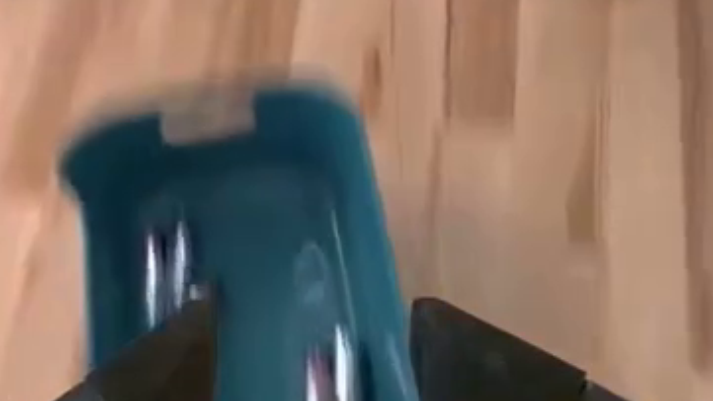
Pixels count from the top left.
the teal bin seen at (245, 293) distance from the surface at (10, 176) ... 162 mm.
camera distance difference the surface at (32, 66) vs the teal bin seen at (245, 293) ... 52 mm.
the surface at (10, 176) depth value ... 358 mm.
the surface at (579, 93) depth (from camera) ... 380 mm.
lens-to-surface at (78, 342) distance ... 324 mm.
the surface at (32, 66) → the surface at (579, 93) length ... 330 mm.
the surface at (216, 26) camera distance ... 395 mm.
